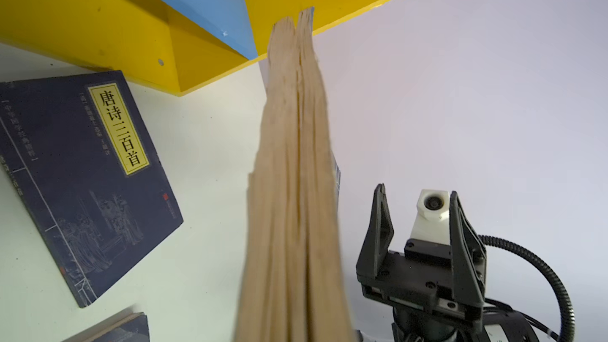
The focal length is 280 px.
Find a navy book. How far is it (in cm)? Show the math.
Location: (66, 132)
Endpoints: (22, 199), (147, 131)
Size in pixels = sqrt((147 - 22)**2 + (199 - 131)**2) = 142 px
Actual size ~ 13.5 cm
Distance = focal length * actual size / size in pixels = 280 * 13.5 / 142 = 26.6 cm
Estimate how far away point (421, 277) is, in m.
0.274
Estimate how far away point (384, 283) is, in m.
0.273
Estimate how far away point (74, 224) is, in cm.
25.4
